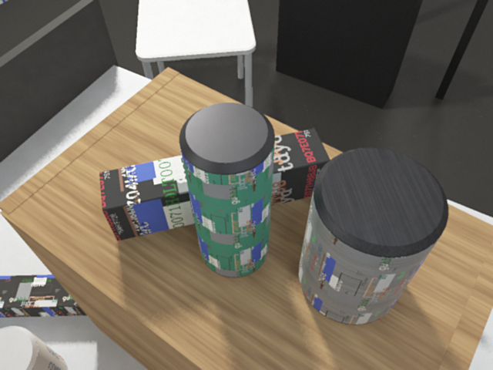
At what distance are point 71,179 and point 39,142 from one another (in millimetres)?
497

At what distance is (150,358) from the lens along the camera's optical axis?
0.450m

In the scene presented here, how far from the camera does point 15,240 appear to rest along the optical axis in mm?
698

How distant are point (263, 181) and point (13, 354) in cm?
40.5

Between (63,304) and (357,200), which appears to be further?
(63,304)

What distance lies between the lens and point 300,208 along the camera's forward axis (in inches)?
14.54

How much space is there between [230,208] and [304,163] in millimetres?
106

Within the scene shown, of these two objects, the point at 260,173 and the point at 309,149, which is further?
the point at 309,149

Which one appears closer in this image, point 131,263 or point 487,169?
point 131,263

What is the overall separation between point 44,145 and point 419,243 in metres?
0.760

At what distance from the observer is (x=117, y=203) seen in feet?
1.049

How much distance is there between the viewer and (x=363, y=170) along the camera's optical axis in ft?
0.829

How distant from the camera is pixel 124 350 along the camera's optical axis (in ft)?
1.946

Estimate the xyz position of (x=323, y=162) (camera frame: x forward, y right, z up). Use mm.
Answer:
(341, 59, 18)

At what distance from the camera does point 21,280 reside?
2.032 ft

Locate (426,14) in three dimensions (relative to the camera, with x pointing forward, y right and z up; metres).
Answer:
(2.511, 1.026, 0.974)

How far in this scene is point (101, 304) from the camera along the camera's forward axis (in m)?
0.388
